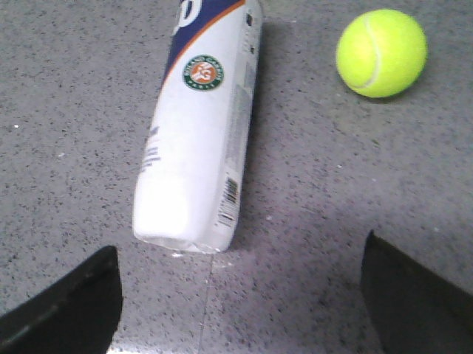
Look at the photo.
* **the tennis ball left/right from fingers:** Right: 0.101 metres
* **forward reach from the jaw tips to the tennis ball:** 0.179 metres
